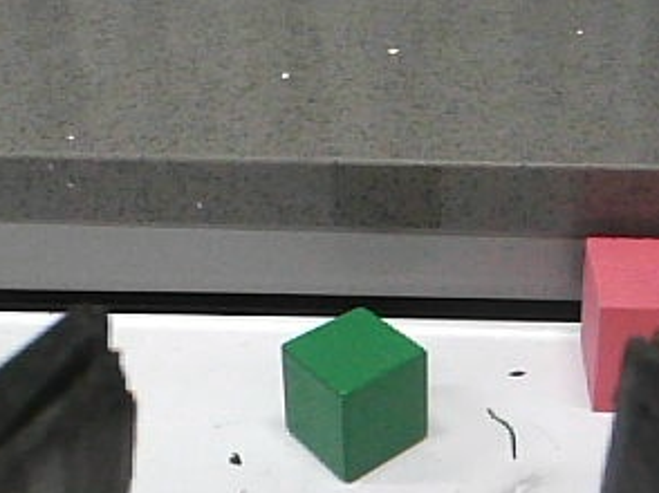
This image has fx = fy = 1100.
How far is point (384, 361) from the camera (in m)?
0.481
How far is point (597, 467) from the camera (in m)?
0.492
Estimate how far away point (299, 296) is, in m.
0.599
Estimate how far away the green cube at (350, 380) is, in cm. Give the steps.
Actual size: about 6.5 cm
Edge pixels: (319, 328), (394, 453)
Size in the image = sqrt((394 - 319)^2 + (453 - 328)^2) = 146 px
Depth = focal length * actual size / size in the image = 1100 * 6.5 / 146 = 49.0 cm
